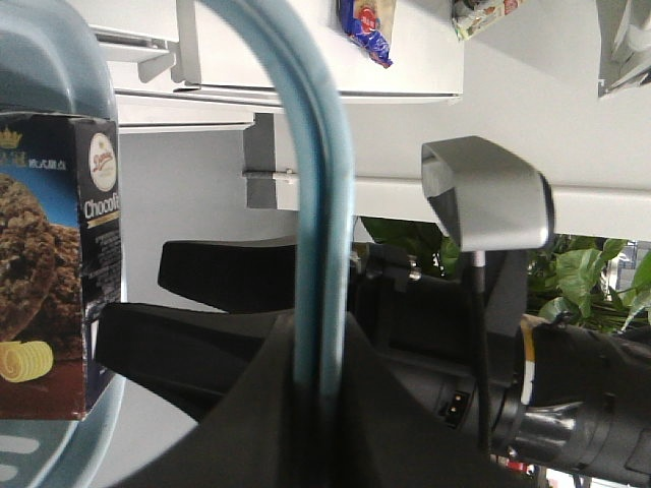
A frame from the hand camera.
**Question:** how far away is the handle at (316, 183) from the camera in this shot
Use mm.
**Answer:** 86mm.

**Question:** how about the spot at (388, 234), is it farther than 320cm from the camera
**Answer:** No.

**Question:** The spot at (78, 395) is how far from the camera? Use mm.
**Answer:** 196mm.

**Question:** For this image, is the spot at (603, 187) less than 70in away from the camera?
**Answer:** Yes.

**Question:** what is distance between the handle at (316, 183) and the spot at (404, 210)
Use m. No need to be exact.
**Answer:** 1.26m.

